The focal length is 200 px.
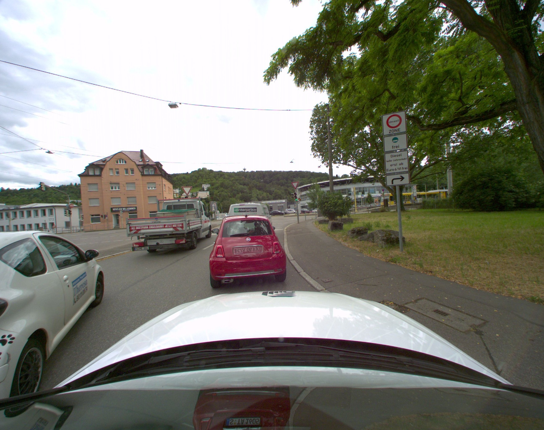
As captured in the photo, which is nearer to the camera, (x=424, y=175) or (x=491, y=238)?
(x=491, y=238)

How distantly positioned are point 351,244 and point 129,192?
51.9 meters

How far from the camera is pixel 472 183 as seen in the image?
20.1 metres

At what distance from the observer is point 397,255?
539cm

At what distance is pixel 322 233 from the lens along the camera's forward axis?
11.0 m

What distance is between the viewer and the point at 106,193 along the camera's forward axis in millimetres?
44084

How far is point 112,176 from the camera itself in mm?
44400

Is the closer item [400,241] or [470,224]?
[400,241]

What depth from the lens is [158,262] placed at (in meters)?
6.94

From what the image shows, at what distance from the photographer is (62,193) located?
26.0 meters

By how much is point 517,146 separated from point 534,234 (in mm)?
15484

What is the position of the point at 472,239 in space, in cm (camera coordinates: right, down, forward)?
(626, 80, 647)

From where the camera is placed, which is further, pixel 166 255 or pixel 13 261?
pixel 166 255

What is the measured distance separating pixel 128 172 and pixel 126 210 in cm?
821

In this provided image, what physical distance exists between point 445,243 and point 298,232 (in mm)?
7105

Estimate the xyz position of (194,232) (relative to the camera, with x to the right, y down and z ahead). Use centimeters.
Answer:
(-370, 85, 926)

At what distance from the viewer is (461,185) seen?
2185 cm

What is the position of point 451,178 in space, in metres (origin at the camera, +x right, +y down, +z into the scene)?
(27.99, -5.46, 32.44)

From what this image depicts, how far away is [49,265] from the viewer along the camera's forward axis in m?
2.22

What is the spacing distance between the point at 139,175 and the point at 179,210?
45.5m

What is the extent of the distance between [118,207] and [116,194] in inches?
111

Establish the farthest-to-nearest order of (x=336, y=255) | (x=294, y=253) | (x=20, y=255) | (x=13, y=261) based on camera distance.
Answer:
1. (x=294, y=253)
2. (x=336, y=255)
3. (x=20, y=255)
4. (x=13, y=261)

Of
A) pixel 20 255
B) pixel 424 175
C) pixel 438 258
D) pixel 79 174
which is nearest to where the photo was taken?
pixel 20 255
